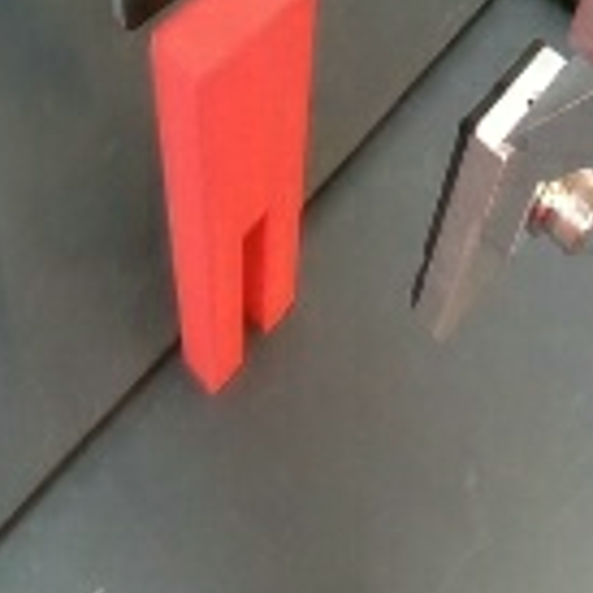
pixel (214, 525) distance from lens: 20.3cm
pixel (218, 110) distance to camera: 14.9cm
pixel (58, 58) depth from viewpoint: 19.1cm
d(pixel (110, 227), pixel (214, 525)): 7.5cm
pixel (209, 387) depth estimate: 22.0cm
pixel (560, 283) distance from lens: 24.9cm
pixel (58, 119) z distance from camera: 19.2cm
